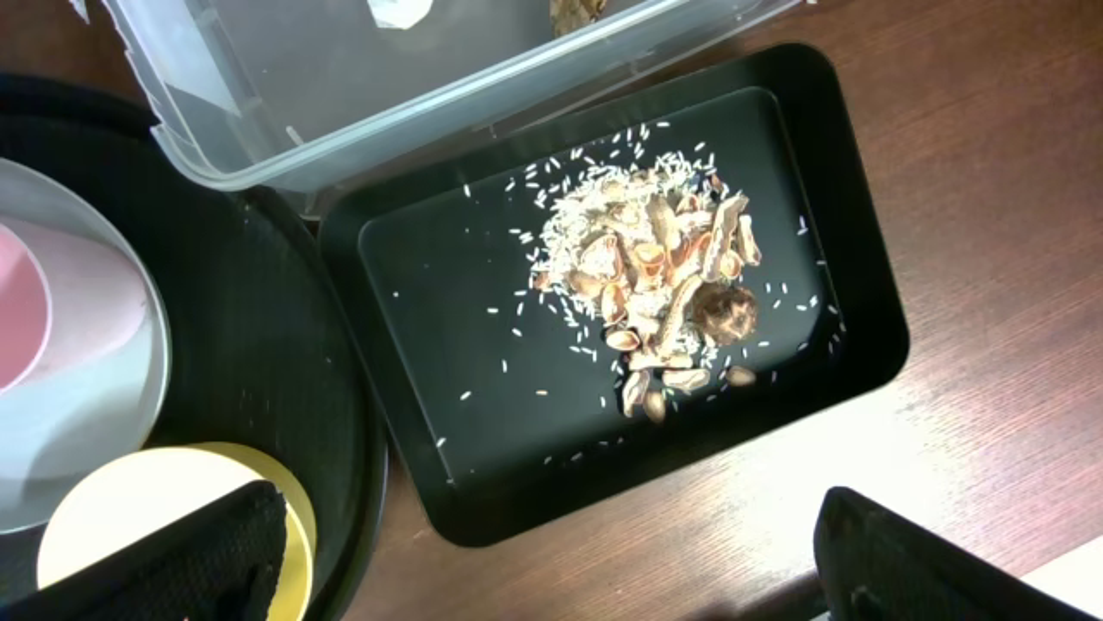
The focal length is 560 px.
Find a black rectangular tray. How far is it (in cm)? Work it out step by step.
Location: (519, 456)
Opposite edges: (373, 386), (870, 204)
Size in pixels = sqrt((870 - 373)^2 + (386 - 204)^2) = 529 px
True size: about 27.6 cm
Depth = focal length * true size / size in pixels = 560 * 27.6 / 529 = 29.2 cm
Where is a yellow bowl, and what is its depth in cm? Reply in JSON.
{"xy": [159, 482], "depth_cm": 25.7}
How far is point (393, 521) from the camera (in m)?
0.317
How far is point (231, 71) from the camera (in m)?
0.280
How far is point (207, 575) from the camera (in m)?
0.074
